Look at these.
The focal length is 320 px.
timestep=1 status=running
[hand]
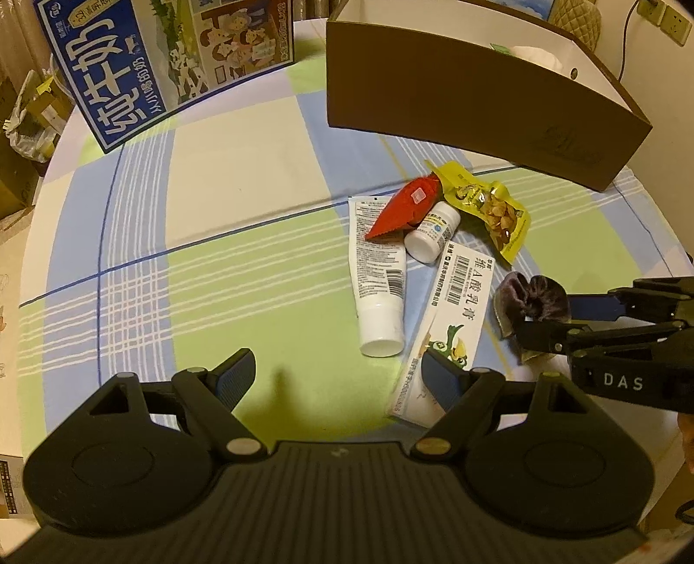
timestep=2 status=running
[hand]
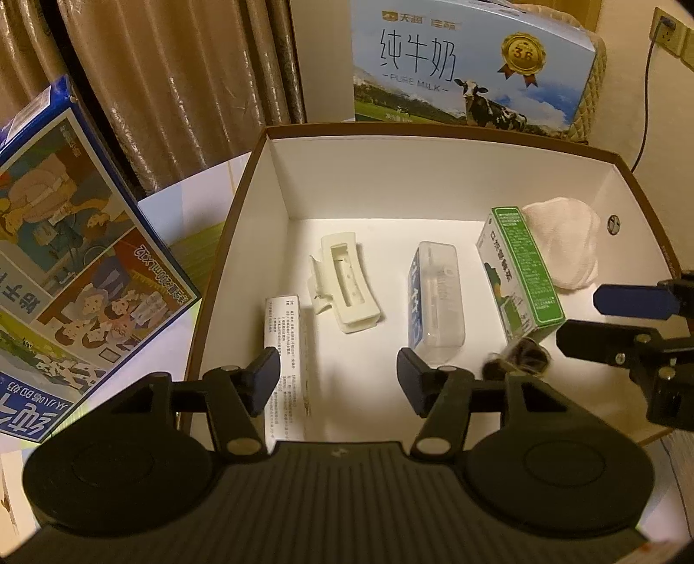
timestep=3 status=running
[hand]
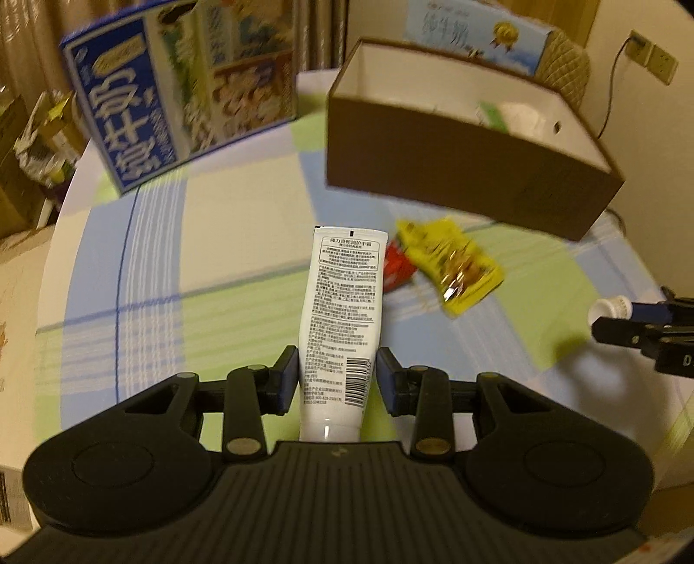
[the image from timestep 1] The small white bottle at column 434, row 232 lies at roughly 0.222 meters from the camera.
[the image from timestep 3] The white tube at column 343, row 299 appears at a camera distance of 0.172 meters.
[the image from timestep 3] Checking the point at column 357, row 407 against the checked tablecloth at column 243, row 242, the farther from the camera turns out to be the checked tablecloth at column 243, row 242.
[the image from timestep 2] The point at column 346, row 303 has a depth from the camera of 0.263 meters.
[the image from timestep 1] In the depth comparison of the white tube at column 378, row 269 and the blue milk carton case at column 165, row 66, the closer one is the white tube.
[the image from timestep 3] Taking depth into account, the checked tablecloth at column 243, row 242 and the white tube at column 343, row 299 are 0.182 meters apart.
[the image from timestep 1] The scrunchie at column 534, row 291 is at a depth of 0.192 meters.
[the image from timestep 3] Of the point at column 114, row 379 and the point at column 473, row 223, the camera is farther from the point at column 473, row 223.
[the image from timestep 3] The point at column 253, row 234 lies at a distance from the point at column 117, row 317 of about 0.167 meters.
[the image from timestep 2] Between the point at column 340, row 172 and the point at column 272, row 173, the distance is 0.061 meters.
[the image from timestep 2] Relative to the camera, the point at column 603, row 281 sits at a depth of 0.256 meters.
